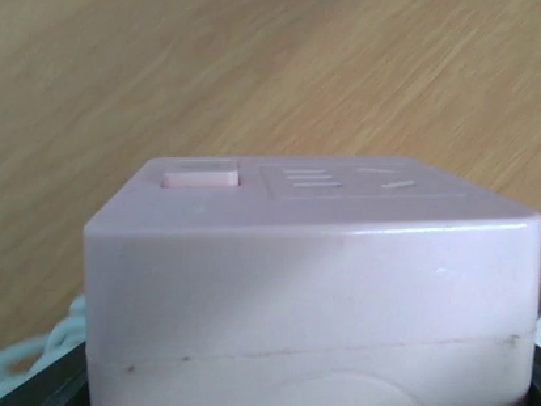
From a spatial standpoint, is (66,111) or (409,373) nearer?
(409,373)

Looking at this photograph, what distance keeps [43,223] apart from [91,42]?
0.14m

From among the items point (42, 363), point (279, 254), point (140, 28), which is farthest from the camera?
point (140, 28)

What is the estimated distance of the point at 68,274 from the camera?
0.30m

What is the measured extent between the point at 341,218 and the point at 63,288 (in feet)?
0.89

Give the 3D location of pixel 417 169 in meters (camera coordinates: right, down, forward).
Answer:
(0.029, -0.007, 0.100)

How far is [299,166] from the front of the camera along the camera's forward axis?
0.10 m

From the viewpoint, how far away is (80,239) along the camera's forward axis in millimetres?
309

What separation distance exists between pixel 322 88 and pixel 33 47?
207mm

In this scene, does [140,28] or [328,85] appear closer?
[328,85]

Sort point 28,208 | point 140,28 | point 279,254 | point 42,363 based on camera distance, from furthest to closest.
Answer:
1. point 140,28
2. point 28,208
3. point 42,363
4. point 279,254

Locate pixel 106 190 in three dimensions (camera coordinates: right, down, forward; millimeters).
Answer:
(-99, -8, 319)

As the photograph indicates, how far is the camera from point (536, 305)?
6.4cm

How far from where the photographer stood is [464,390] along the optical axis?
6.4 centimetres

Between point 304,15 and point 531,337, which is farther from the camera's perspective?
point 304,15

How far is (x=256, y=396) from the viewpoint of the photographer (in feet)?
0.20

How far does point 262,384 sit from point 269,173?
0.04m

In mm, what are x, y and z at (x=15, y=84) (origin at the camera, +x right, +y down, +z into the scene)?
(-173, -81, 356)

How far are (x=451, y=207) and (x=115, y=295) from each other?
43mm

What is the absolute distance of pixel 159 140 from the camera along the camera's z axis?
1.086ft

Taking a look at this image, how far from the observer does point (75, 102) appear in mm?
346

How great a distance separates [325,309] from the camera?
0.06m

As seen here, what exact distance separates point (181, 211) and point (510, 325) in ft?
0.14
